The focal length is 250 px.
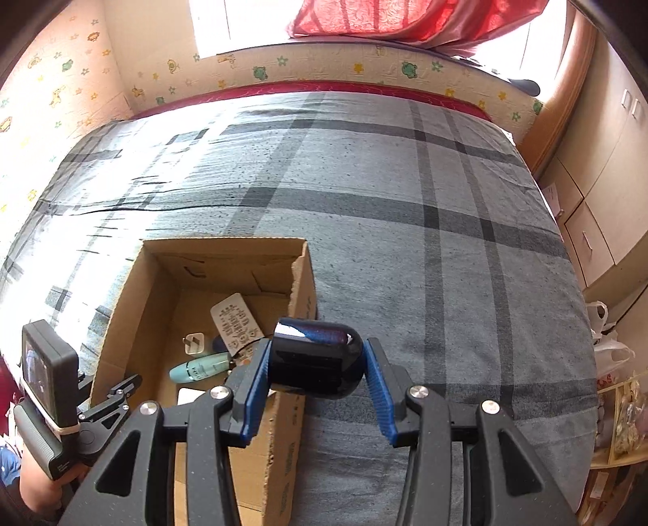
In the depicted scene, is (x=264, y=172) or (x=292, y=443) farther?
(x=264, y=172)

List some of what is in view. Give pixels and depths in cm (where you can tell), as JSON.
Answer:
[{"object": "grey plaid sheet", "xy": [405, 223], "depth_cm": 38.0}, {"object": "red curtain", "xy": [405, 15]}, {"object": "glossy dark capsule-shaped case", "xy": [319, 356], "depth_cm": 9.9}]

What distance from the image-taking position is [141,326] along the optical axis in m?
0.24

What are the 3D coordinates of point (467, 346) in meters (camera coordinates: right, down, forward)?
(0.190, 0.085, 0.274)

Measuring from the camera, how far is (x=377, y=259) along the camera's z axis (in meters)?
0.35

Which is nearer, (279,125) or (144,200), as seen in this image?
(144,200)

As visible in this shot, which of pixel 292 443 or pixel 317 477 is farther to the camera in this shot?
pixel 317 477

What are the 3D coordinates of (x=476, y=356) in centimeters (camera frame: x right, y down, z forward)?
(20.2, 9.7, 26.6)

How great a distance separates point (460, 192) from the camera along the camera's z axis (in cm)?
41.9

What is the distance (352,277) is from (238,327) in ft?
0.53

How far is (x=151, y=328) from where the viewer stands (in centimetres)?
26.5

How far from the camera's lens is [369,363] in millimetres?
101

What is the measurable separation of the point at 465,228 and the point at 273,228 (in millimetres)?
325

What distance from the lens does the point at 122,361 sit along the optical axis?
209mm

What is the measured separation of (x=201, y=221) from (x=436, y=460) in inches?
18.16

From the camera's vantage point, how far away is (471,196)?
0.41 meters

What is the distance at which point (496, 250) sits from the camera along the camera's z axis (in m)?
0.35

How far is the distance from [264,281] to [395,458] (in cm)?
26.1
